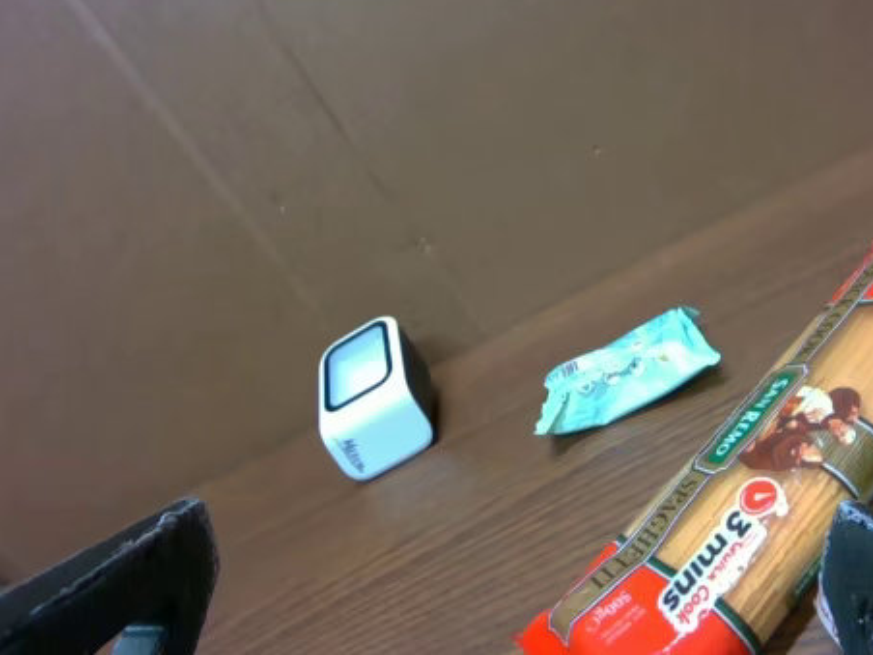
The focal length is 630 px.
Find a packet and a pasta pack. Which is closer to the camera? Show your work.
Packet: at (607, 383), depth ≈ 43.6 cm
Pasta pack: at (688, 588), depth ≈ 25.5 cm
Comparison: 25.5 < 43.6
Answer: pasta pack
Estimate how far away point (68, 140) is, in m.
0.617
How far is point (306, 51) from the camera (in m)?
0.573
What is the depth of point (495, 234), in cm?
63.8
